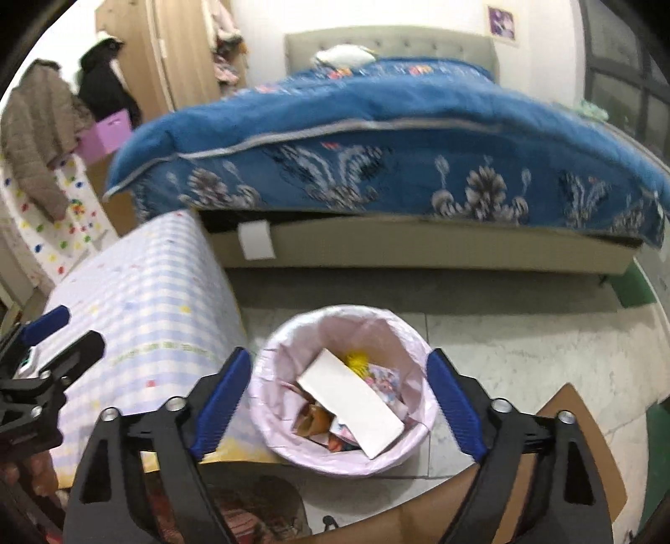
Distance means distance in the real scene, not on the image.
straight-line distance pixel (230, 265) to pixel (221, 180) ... 281mm
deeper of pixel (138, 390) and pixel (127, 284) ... pixel (127, 284)
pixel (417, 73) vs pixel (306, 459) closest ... pixel (306, 459)
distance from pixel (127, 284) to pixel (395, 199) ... 504mm
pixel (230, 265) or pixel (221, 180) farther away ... pixel (230, 265)
